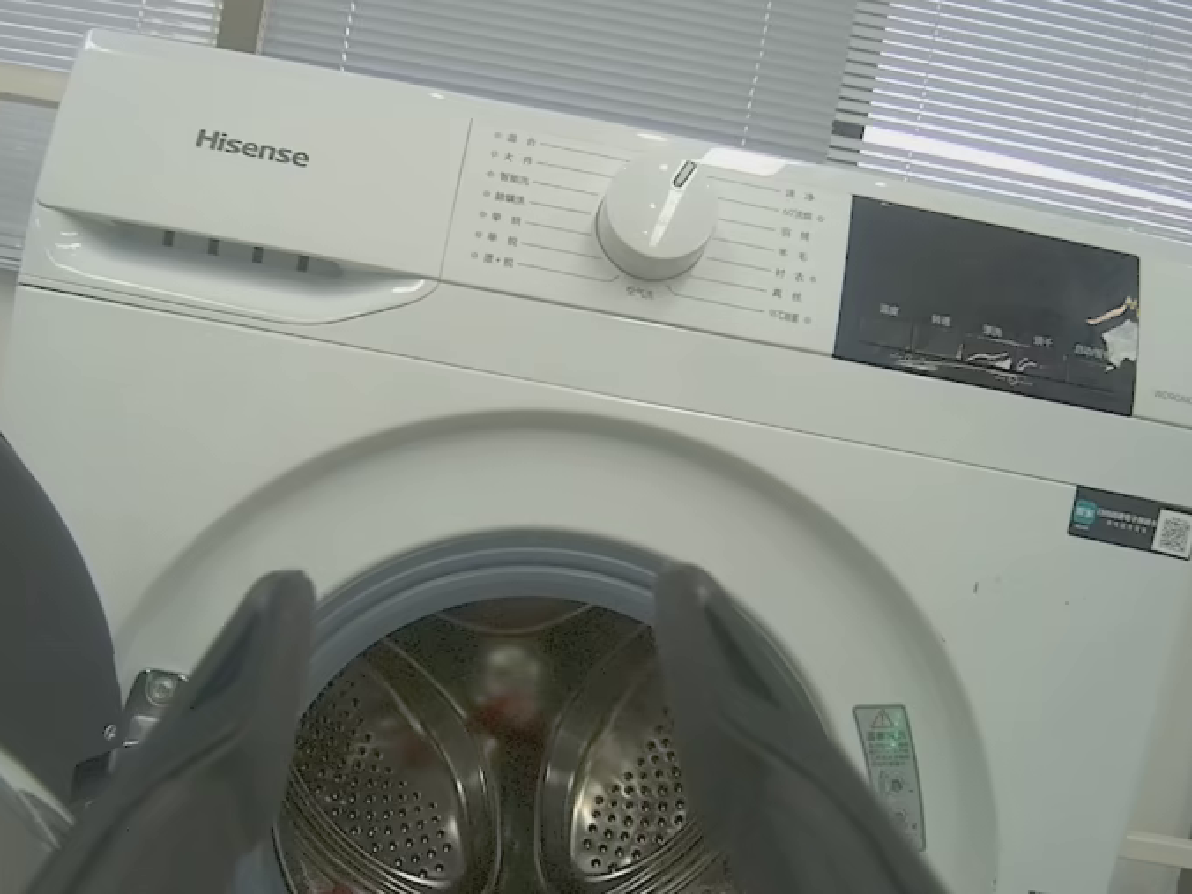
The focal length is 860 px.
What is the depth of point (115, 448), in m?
0.404
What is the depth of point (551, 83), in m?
1.140
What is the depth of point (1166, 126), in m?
1.162
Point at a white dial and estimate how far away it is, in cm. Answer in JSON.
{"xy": [656, 219], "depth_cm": 39.9}
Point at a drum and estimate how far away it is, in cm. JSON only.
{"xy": [408, 753], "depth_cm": 78.8}
